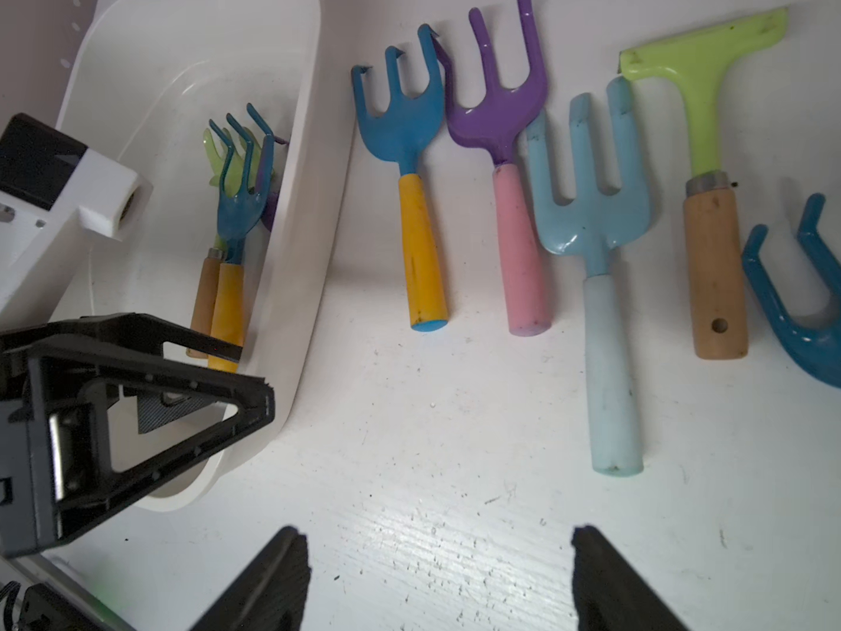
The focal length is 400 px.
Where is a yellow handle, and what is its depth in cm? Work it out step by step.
Pixel: (422, 260)
Opposite edges: (414, 174), (430, 330)
Apparent span = sqrt((430 - 414)**2 + (330 - 174)**2) = 157 px
True span ~ 10.3 cm
Depth = focal length * true span / apparent span = 400 * 10.3 / 157 = 26.2 cm
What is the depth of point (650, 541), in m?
0.217
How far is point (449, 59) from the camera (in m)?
0.291
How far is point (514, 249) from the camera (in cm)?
24.3
